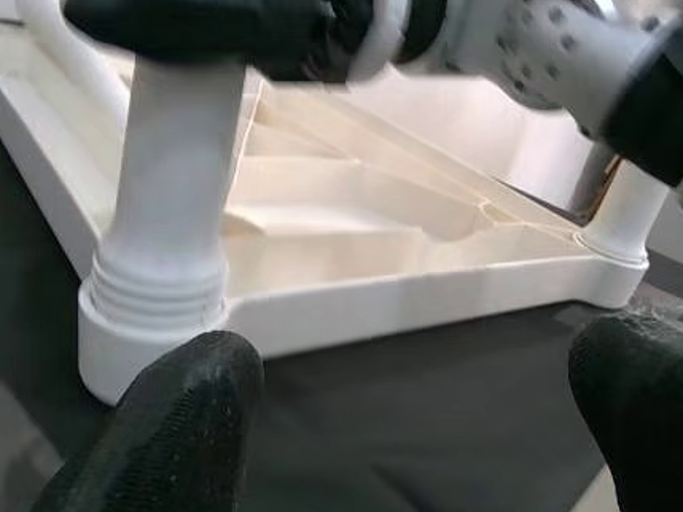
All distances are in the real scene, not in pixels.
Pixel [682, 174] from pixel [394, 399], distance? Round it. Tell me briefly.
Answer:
Straight line: 0.15 m.
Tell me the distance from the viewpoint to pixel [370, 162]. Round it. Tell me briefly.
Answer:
I'd estimate 0.56 m.
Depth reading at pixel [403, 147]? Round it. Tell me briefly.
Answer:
The depth is 0.55 m.
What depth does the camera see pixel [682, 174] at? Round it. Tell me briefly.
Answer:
The depth is 0.25 m.
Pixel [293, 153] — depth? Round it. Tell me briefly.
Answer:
The camera is 0.51 m from pixel [293, 153].
